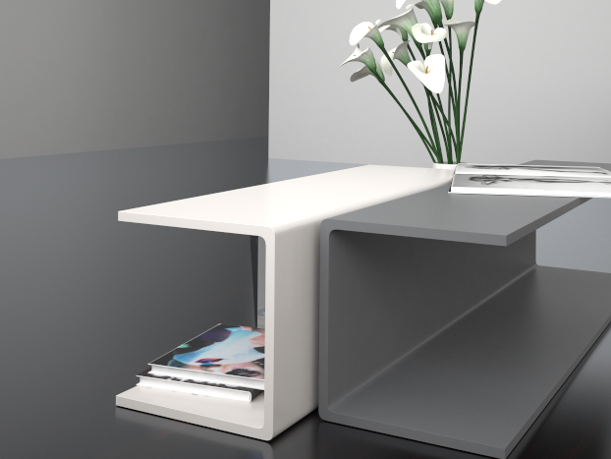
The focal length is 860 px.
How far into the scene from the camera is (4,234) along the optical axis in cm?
304

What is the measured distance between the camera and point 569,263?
2.60 metres

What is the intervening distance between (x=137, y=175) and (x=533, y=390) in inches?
145

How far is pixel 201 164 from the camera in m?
5.57

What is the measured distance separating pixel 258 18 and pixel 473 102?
355cm

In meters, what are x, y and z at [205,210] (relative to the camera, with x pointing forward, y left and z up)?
(1.44, 0.16, 0.03)

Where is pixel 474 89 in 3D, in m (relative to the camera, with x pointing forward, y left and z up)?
(5.21, -1.04, 0.84)

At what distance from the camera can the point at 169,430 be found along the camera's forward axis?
1.39 meters

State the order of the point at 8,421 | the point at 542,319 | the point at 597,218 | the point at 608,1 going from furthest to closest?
the point at 608,1 → the point at 597,218 → the point at 542,319 → the point at 8,421

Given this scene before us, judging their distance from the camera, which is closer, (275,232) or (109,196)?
(275,232)

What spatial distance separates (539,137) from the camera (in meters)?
5.05

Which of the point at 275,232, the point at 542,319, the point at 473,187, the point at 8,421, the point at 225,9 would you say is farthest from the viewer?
the point at 225,9

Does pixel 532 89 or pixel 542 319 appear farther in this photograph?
pixel 532 89

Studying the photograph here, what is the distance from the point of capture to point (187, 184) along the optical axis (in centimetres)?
451

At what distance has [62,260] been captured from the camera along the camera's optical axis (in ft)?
8.55

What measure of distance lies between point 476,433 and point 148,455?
18.6 inches

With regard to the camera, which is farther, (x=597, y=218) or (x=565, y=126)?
(x=565, y=126)

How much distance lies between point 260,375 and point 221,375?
0.07 meters

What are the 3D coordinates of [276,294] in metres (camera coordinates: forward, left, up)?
(1.31, 0.04, -0.09)

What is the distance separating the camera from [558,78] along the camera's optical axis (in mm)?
4935

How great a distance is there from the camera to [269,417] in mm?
1338

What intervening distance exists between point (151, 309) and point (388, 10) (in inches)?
150

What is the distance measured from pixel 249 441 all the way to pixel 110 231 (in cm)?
188
